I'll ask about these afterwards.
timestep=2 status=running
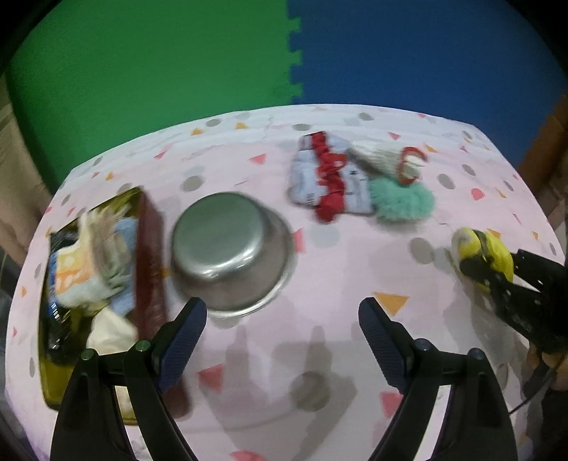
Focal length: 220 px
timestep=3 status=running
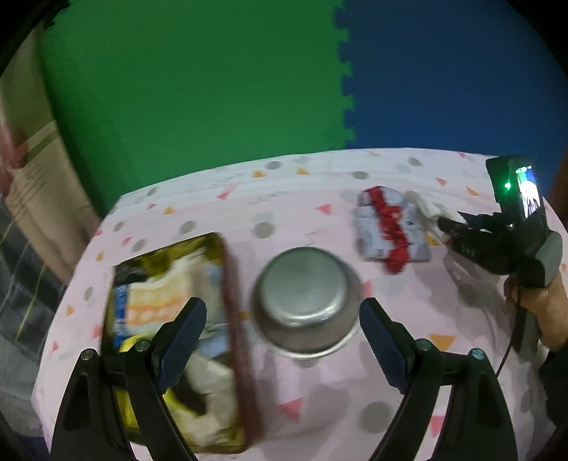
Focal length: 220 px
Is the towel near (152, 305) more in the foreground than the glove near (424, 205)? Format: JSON {"result": true}
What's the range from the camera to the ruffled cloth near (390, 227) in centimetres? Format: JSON {"result_cm": 25.3}
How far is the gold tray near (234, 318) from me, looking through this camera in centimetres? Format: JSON {"result_cm": 20.2}
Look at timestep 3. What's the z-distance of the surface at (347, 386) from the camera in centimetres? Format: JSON {"result_cm": 16.6}
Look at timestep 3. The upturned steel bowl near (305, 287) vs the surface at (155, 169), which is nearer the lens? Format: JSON {"result": "upturned steel bowl near (305, 287)"}
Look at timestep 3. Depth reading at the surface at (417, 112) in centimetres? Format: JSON {"result_cm": 35.0}
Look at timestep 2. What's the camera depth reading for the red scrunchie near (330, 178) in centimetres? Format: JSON {"result_cm": 22.7}
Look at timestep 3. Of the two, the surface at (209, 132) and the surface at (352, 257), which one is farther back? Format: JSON {"result": "surface at (209, 132)"}
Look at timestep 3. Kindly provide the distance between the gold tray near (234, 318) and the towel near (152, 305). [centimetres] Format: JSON {"result_cm": 8.6}
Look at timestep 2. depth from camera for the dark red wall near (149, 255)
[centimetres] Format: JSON {"result_cm": 18.1}
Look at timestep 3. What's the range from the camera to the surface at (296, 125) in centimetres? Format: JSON {"result_cm": 41.0}
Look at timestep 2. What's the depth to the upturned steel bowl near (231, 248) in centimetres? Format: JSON {"result_cm": 16.6}
